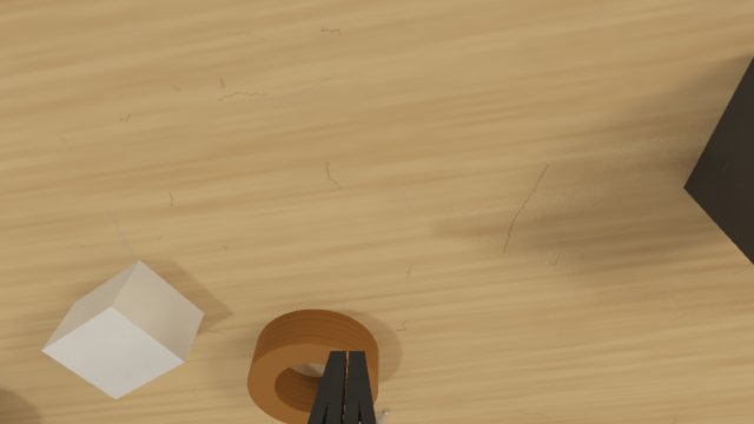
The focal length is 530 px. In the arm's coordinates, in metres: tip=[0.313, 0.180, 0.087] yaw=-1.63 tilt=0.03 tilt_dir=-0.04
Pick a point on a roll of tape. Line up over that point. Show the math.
Roll of tape: pixel (303, 346)
Going straight down, the gripper lands at: (357, 230)
Error right in the image ≈ -0.022 m
Error up in the image ≈ -0.042 m
Image right, in the arm's axes = (cos(yaw), sin(yaw)) = (cos(-1.63), sin(-1.63)) = (-0.059, -0.998)
Image up, in the arm's axes = (-sin(yaw), cos(yaw)) = (0.998, -0.059)
Move = error right · image right + error up · image up = -0.022 · (-0.059, -0.998) + (-0.042) · (0.998, -0.059) = (-0.041, 0.024) m
Goal = tip + move = (0.313, 0.180) + (-0.041, 0.024) = (0.272, 0.204) m
Distance to move = √((-0.041)² + 0.024²) = 0.048 m
Lined up to begin with (within 0.02 m)? 0.048 ≥ 0.02, so no
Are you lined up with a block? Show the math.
Block: pixel (126, 331)
Going straight down, the gripper lands at: (357, 230)
Error right in the image ≈ -0.084 m
Error up in the image ≈ -0.026 m
Image right, in the arm's axes = (cos(yaw), sin(yaw)) = (cos(-1.63), sin(-1.63)) = (-0.059, -0.998)
Image up, in the arm's axes = (-sin(yaw), cos(yaw)) = (0.998, -0.059)
Move = error right · image right + error up · image up = -0.084 · (-0.059, -0.998) + (-0.026) · (0.998, -0.059) = (-0.021, 0.085) m
Goal = tip + move = (0.313, 0.180) + (-0.021, 0.085) = (0.292, 0.265) m
Distance to move = √((-0.021)² + 0.085²) = 0.088 m
Lined up (within 0.02 m)? 0.088 ≥ 0.02, so no
